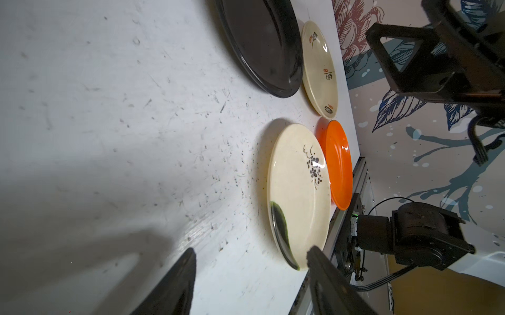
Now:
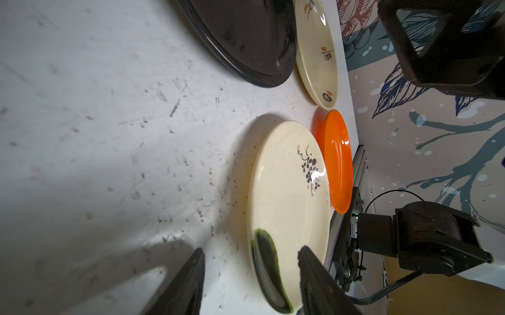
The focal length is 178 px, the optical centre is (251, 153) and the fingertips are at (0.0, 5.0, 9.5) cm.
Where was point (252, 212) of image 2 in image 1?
[269, 188]
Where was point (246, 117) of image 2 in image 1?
[265, 119]
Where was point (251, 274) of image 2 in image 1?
[269, 233]
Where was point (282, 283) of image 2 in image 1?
[290, 250]
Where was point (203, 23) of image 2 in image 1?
[242, 53]
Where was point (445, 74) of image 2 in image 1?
[418, 85]
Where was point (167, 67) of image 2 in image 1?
[219, 81]
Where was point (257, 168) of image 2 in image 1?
[273, 157]
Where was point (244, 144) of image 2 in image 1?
[263, 138]
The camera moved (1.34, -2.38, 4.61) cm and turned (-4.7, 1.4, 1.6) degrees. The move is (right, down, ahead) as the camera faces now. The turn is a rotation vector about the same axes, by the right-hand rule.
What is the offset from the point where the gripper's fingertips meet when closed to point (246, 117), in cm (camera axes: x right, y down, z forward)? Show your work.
Match in image 1: (265, 119)
Lens distortion: small
Corrected for the turn = (265, 119) rotated by (4.7, -1.4, -1.6) degrees = (260, 103)
Disparity in x = 260 - 246 = 14 px
Pixels from centre = 260 - 251 = 9 px
Depth = (focal length * move right - pixels from centre * move ahead) / disparity = (178 * 1.34 - 9 * 4.61) / 14 = (238.52 - 41.49) / 14 = 197.03 / 14 = 14.1 cm
Right of the camera ≈ -0.4 cm
Down from the camera ≈ -2.7 cm
From the fingertips = (right, down, depth) - fingertips = (-0.4, -2.7, 14.1) - (0.0, 5.0, 9.5) = (-0.4, -7.7, 4.6) cm
Between the fingers? no
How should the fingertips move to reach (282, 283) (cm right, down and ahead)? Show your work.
Match in image 1: (290, 250)
Lens distortion: small
Corrected for the turn = (290, 250) rotated by (4.7, -1.4, -1.6) degrees = (286, 230)
Disparity in y = 230 - 283 = -53 px
Pixels from centre = 230 - 153 = 77 px
Depth = (focal length * move down - pixels from centre * move ahead) / disparity = (178 * (-2.38) - 77 * 4.61) / (-53) = (-423.64 - 354.97) / (-53) = -778.61 / (-53) = 14.7 cm
Right of the camera ≈ 2.5 cm
Down from the camera ≈ 10.1 cm
From the fingertips = (right, down, depth) - fingertips = (2.5, 10.1, 14.7) - (0.0, 5.0, 9.5) = (2.5, 5.1, 5.2) cm
Between the fingers? no
